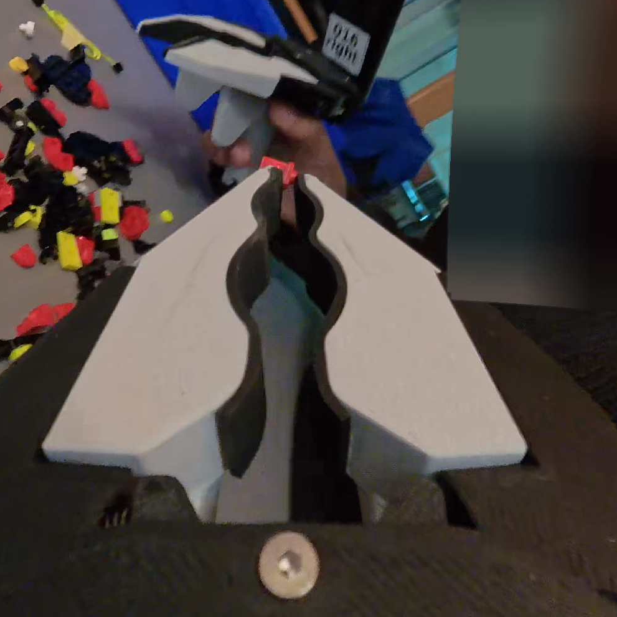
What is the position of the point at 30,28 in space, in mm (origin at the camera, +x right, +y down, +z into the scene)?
(-150, -152, 244)

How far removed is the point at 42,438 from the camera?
0.227ft

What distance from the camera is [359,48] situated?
326 mm

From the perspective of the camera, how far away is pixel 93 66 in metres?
0.304

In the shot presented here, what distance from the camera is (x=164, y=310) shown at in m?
0.087

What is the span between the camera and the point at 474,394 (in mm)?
76

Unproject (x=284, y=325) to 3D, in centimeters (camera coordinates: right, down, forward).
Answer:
(-2.0, 0.8, 41.8)

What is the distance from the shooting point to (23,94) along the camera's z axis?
8.98 inches

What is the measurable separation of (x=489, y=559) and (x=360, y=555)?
1.3cm

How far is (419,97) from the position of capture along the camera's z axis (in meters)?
2.729

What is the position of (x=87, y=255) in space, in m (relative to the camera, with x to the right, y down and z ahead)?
(-0.096, -0.026, 0.215)

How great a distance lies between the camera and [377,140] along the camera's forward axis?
7.474ft

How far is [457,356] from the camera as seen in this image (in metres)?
0.081
